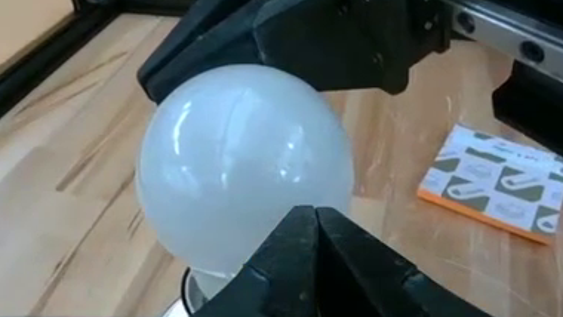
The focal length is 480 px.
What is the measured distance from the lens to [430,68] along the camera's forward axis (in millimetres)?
412

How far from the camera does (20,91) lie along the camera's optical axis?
40.1cm

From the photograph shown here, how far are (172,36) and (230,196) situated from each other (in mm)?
68

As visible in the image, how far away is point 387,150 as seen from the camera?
0.34 meters

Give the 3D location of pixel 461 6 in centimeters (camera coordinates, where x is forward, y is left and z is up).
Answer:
(13.2, -4.9, 4.1)

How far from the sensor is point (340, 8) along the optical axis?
13.9cm

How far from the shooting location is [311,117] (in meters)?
0.13

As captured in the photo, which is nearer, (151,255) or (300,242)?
(300,242)

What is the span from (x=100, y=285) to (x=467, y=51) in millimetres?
357

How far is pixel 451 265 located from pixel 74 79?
34.5cm

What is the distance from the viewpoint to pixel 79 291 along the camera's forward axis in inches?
10.05

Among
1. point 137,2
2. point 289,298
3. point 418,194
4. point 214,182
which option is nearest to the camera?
point 289,298

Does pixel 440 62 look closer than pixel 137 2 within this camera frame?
Yes

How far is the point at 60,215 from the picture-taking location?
297 millimetres

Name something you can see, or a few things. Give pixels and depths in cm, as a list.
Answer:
- lightbulb (245, 163): 12.1 cm

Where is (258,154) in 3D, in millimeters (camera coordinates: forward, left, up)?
(121, 6, 1)

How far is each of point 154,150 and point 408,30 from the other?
0.270 ft

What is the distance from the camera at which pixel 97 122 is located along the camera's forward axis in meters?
0.37
